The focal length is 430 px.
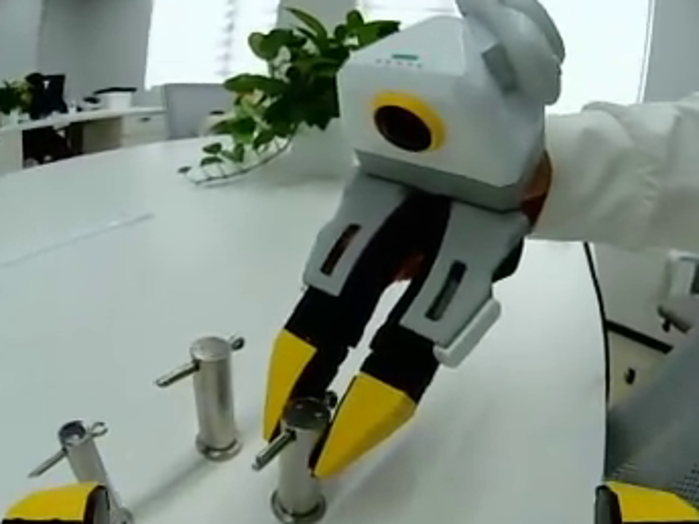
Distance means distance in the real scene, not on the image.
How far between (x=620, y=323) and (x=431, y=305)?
2499 millimetres

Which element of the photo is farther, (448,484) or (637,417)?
(637,417)

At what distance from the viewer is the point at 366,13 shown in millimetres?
2431

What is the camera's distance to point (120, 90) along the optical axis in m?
3.207

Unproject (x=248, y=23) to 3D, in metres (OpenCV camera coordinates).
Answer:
(-0.770, -1.889, 2.935)

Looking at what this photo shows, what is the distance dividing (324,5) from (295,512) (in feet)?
9.818

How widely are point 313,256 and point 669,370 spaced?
10.24 inches

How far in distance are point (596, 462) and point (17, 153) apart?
2985mm

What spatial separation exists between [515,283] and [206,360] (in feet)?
1.342

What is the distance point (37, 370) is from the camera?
0.765 ft

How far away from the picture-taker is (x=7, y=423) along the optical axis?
185 mm

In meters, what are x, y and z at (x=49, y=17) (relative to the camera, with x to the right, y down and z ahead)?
(-3.496, -3.031, 3.553)

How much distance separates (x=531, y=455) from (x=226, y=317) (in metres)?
0.249

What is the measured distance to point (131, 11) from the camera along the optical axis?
11.712 feet

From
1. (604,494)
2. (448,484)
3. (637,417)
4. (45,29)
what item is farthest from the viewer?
(45,29)

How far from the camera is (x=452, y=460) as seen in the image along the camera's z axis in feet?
0.733

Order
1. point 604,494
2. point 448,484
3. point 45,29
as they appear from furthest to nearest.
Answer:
point 45,29, point 448,484, point 604,494

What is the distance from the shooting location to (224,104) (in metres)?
1.692

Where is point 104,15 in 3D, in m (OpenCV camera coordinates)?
(-2.792, -2.955, 3.795)

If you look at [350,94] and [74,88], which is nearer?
[350,94]

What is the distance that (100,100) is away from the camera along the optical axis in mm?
3002

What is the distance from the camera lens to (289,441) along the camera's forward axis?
5.94 inches

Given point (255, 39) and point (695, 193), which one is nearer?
point (695, 193)
